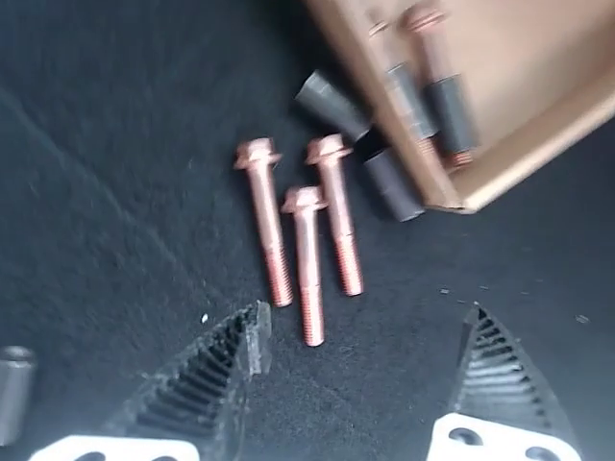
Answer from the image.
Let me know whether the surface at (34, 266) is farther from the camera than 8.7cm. yes
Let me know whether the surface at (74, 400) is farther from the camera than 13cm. yes
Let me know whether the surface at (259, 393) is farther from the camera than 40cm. no
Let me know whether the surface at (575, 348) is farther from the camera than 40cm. no
